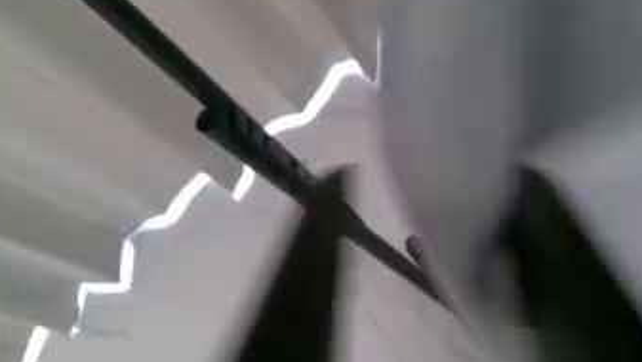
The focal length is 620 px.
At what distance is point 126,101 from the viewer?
120.8 cm

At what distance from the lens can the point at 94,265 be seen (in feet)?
4.822

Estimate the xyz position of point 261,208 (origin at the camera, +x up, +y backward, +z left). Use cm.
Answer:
(-6.4, -143.2, 12.9)

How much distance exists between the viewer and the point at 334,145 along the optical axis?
1415 mm

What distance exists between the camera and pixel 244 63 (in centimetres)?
131.8

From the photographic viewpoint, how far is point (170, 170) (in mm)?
1385

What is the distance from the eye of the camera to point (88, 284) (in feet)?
4.925

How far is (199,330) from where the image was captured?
4.520 feet

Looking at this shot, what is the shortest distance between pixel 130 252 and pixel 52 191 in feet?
0.937

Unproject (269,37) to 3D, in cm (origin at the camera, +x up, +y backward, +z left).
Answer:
(29.7, -130.1, 10.1)

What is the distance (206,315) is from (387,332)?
437mm

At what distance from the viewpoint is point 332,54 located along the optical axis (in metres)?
1.392

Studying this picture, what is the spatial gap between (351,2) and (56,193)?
727 mm

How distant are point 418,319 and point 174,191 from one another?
25.13 inches

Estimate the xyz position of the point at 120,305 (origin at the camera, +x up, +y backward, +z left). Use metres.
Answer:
(-0.300, -1.515, 0.472)

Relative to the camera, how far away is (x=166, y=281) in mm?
1478
